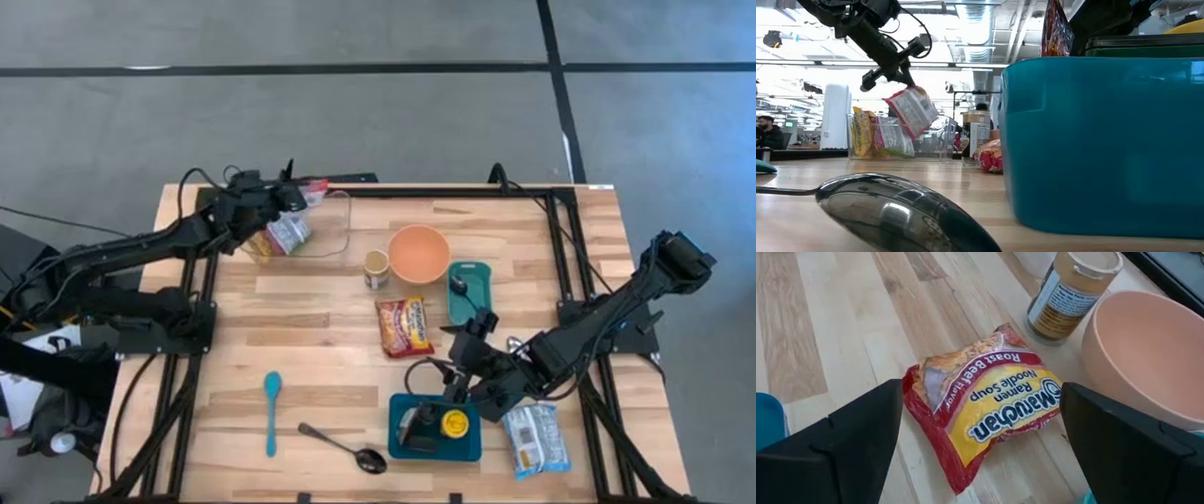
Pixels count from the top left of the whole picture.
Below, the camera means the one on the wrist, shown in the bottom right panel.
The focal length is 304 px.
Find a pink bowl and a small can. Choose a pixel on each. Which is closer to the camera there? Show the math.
Pink bowl: pixel (1161, 359), depth ≈ 33.4 cm
Small can: pixel (1068, 286), depth ≈ 28.6 cm
Depths: 28.6 < 33.4
Closer to the camera: small can
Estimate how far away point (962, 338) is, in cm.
33.6
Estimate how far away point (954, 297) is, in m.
0.373
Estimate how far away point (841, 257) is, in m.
0.379
